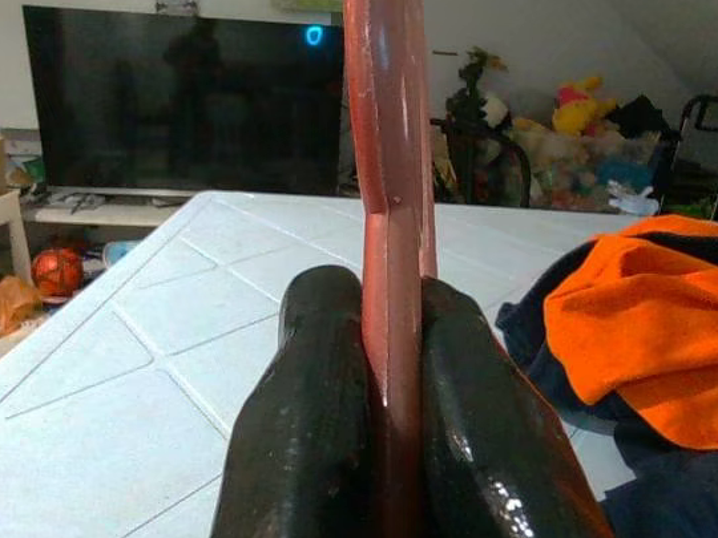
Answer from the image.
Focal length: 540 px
Question: camera to the pink bar near (391,164) distance pls
Answer in inches. Just the number.
Answer: 3.1

Question: Compute the depth of the spot at pixel (622,287) in camera coordinates. Answer in inches. Just the number.
Answer: 11.5

Question: How far is the spot at pixel (672,300) to the pink bar near (391,164), in inches? Just the number.
Answer: 10.5

